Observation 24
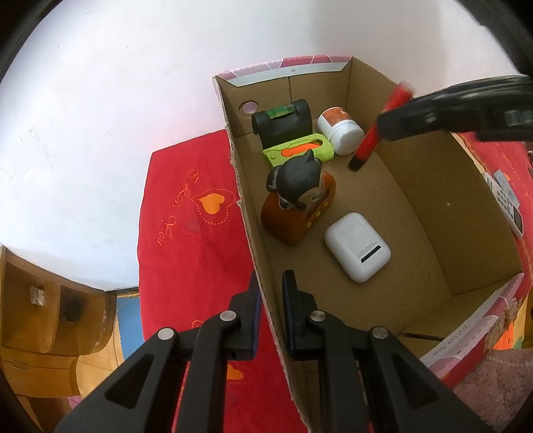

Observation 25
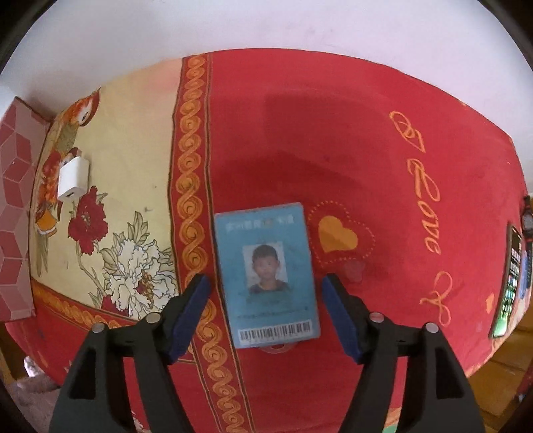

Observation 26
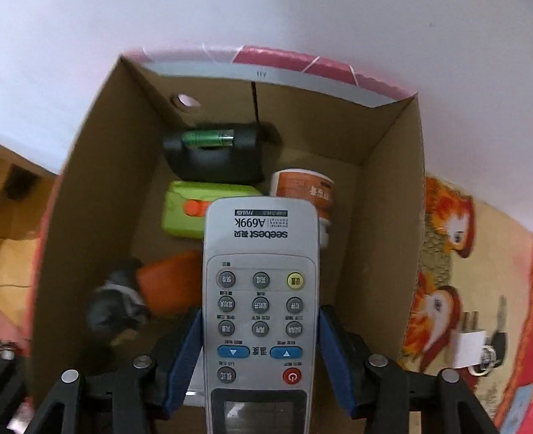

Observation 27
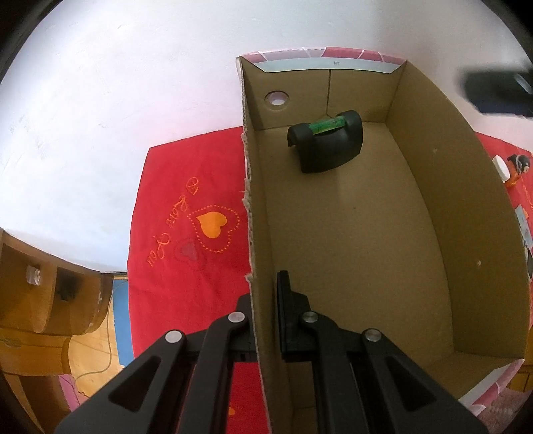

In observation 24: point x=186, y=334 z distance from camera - 7 cm
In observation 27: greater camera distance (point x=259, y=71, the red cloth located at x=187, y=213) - the red cloth located at x=187, y=213
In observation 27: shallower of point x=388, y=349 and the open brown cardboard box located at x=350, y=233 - point x=388, y=349
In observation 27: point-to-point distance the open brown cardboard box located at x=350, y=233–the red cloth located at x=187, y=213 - 17 cm
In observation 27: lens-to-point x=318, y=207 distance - 18 cm
